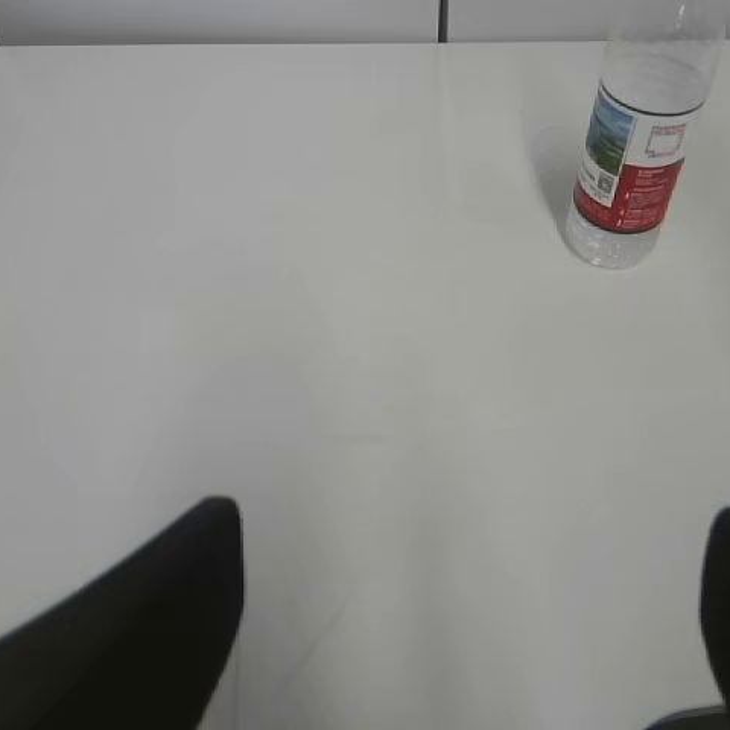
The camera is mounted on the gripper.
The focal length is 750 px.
need to line up on the bottle at (x=636, y=152), how much each way
Reply in plain English. Answer: Aligning the claw with the bottle at (x=636, y=152) in the tool frame takes 8.6 centimetres to the right and 2.5 centimetres up.
How far must the end effector move forward until its tips are level with the bottle at (x=636, y=152)? Reply in plain English. Answer: In the gripper's forward direction, the gap from the tips to the bottle at (x=636, y=152) measures 31.4 centimetres.
